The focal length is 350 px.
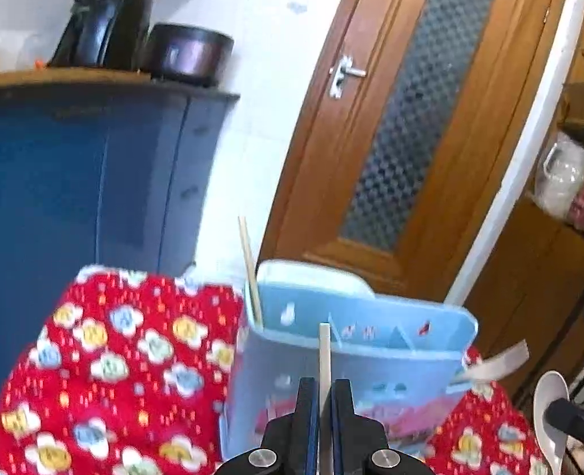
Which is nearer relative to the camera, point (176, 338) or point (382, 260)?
point (176, 338)

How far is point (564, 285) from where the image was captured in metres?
0.794

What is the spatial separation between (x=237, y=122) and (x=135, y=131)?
2.239ft

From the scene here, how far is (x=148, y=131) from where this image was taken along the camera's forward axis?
82.0cm

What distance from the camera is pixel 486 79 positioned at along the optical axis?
1171 millimetres

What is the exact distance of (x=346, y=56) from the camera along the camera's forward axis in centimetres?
122.1

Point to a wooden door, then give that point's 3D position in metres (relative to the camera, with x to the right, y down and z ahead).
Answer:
[421,123], at (0.494, -0.467, 1.283)

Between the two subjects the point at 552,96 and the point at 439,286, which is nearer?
the point at 552,96

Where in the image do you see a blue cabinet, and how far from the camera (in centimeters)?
[39,203], 49.7 centimeters

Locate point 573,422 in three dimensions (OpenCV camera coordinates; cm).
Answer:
(16.3, 10.0, 13.4)

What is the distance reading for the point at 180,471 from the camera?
0.212 meters

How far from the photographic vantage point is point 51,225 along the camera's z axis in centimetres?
54.9

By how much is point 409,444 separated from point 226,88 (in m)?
1.394

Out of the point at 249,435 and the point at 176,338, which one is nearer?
the point at 249,435

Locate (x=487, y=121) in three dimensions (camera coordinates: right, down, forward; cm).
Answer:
(77.1, -50.5, 122.9)

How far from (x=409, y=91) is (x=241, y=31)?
0.706 metres

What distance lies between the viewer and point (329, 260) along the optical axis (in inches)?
59.58

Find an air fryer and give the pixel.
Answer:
[104,23]

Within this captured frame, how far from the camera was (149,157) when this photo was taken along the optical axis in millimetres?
877

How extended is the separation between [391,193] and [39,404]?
1.366 m

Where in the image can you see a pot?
(187,53)
